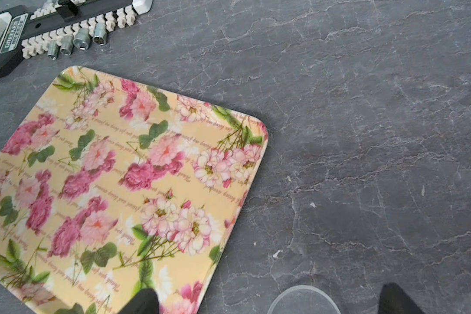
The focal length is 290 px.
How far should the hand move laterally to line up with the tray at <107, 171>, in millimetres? Left 166 mm.
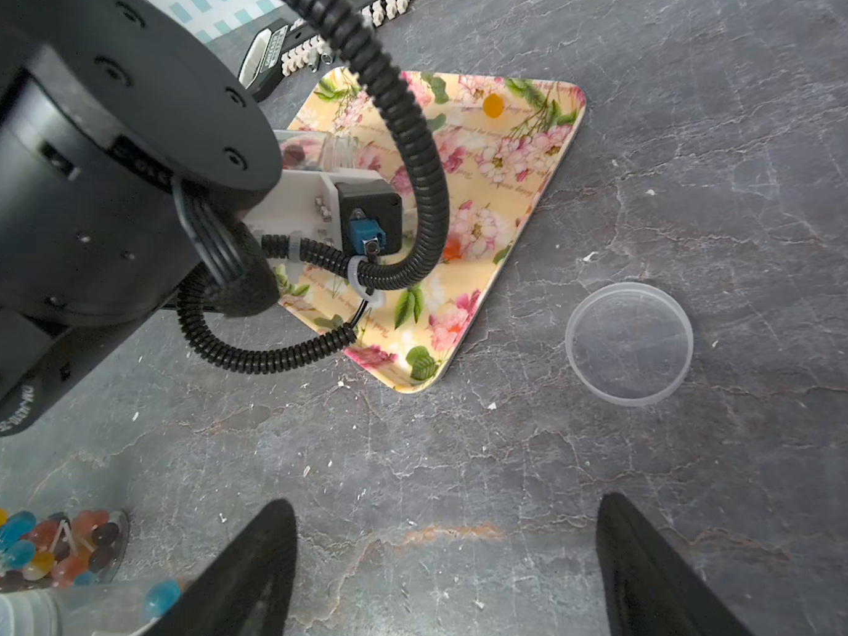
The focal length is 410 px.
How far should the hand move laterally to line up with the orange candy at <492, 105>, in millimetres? Right 36 mm.
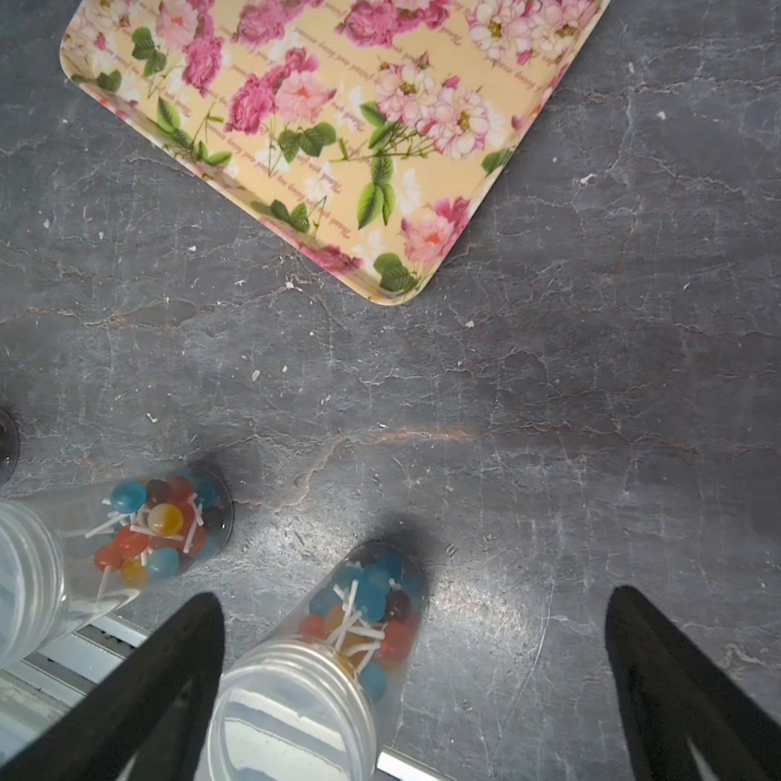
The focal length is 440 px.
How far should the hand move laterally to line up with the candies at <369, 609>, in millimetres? Left 18 mm.
